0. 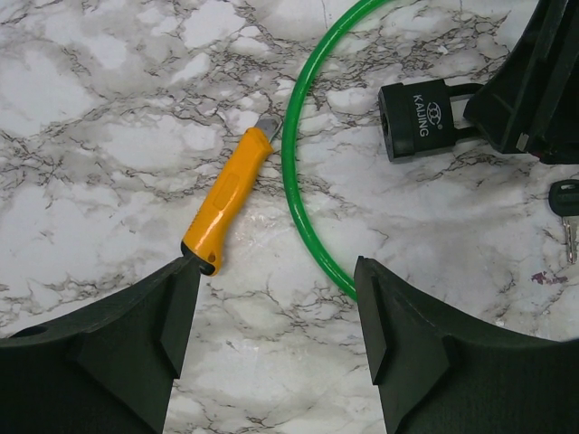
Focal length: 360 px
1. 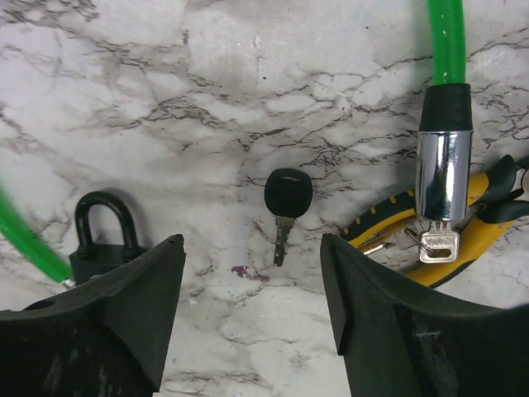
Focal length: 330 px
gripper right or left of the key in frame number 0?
Left
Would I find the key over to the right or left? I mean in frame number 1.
Right
